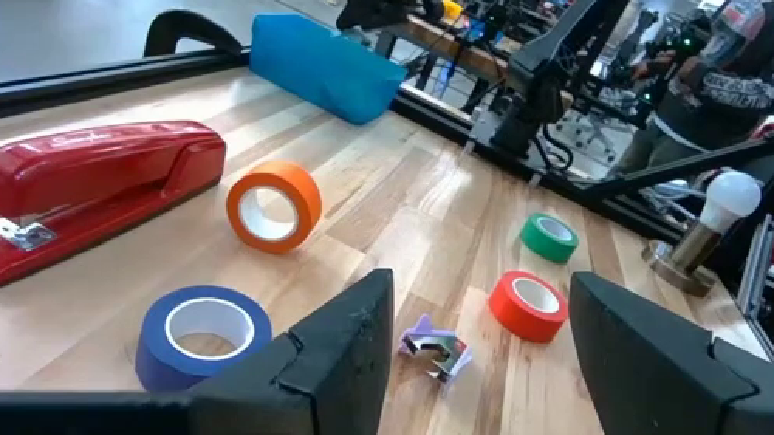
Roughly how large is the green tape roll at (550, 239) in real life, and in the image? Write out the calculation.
Actual span ≈ 6.0 cm
Edges: (525, 223), (573, 251)
Span in the image = √((573 − 525)² + (251 − 223)²) = 56 px
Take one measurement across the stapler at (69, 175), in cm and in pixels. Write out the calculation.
Actual span ≈ 6.8 cm
Edges: (51, 135), (100, 242)
Span in the image = √((100 − 51)² + (242 − 135)²) = 118 px
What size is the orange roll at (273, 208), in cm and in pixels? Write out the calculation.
Actual span ≈ 6.8 cm
Edges: (238, 237), (312, 177)
Span in the image = √((312 − 238)² + (237 − 177)²) = 95 px
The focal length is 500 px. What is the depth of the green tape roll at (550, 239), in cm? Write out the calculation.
Distance from the camera = focal length × actual span / span in the image = 500 × 6.0 / 56 = 53.6 cm
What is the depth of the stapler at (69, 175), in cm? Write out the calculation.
Distance from the camera = focal length × actual span / span in the image = 500 × 6.8 / 118 = 28.8 cm
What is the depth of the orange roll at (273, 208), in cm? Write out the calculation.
Distance from the camera = focal length × actual span / span in the image = 500 × 6.8 / 95 = 35.8 cm
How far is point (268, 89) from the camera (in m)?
0.633
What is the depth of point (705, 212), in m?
0.638
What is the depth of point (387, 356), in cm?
9.6
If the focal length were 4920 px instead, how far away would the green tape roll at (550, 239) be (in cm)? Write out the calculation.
Distance from the camera = focal length × actual span / span in the image = 4920 × 6.0 / 56 = 527.1 cm
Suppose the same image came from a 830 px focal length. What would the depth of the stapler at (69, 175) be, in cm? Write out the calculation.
Distance from the camera = focal length × actual span / span in the image = 830 × 6.8 / 118 = 47.8 cm
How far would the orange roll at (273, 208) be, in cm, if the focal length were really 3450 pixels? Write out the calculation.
Distance from the camera = focal length × actual span / span in the image = 3450 × 6.8 / 95 = 246.9 cm
